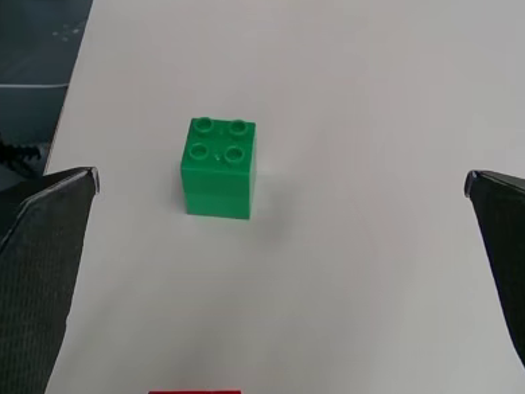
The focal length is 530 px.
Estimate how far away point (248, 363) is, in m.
0.205
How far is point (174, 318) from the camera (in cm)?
21.8
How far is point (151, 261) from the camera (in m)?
0.235
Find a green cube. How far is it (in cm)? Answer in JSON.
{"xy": [217, 168], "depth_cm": 22.5}
